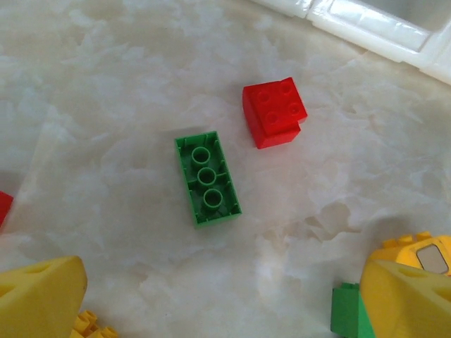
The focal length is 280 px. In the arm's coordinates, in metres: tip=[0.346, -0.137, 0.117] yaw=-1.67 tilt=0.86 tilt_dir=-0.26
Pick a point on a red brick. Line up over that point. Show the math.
Red brick: at (275, 111)
Going straight down, the gripper lands at: (194, 278)
Offset right in the image: about 0.048 m
Offset up in the image: about 0.109 m
Image right, in the arm's axes = (cos(yaw), sin(yaw)) = (cos(-1.67), sin(-1.67)) = (-0.099, -0.995)
Image up, in the arm's axes = (-sin(yaw), cos(yaw)) = (0.995, -0.099)
Move = offset right * image right + offset up * image up = 0.048 * (-0.099, -0.995) + 0.109 * (0.995, -0.099) = (0.104, -0.059) m
Goal = tip + move = (0.346, -0.137) + (0.104, -0.059) = (0.450, -0.196) m
Distance to move = sqrt(0.104^2 + (-0.059)^2) = 0.120 m
Lined up before moving (within 0.02 m)? 0.120 >= 0.02, so no
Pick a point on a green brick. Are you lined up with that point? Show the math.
Green brick: at (206, 178)
Going straight down, the gripper lands at: (194, 278)
Offset right in the image: about 0.005 m
Offset up in the image: about 0.067 m
Image right, in the arm's axes = (cos(yaw), sin(yaw)) = (cos(-1.67), sin(-1.67)) = (-0.099, -0.995)
Image up, in the arm's axes = (-sin(yaw), cos(yaw)) = (0.995, -0.099)
Move = offset right * image right + offset up * image up = 0.005 * (-0.099, -0.995) + 0.067 * (0.995, -0.099) = (0.066, -0.012) m
Goal = tip + move = (0.346, -0.137) + (0.066, -0.012) = (0.412, -0.149) m
Distance to move = sqrt(0.066^2 + (-0.012)^2) = 0.067 m
Lined up (within 0.02 m)? 0.067 >= 0.02, so no
